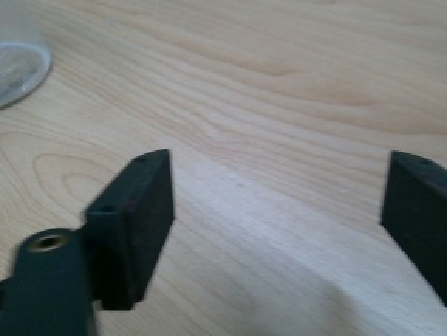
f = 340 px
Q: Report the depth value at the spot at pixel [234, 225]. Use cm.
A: 14 cm
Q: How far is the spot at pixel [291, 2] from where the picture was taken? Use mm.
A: 256 mm
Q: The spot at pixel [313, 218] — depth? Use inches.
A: 5 in
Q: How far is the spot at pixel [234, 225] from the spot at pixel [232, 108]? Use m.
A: 0.07 m
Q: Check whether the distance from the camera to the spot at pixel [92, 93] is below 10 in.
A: yes
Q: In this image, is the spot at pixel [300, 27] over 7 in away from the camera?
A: yes
